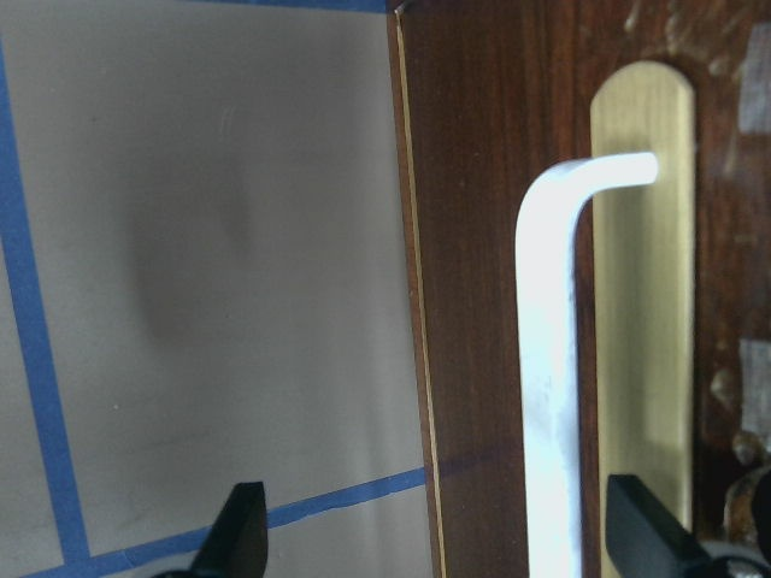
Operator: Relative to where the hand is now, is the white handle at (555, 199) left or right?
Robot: right
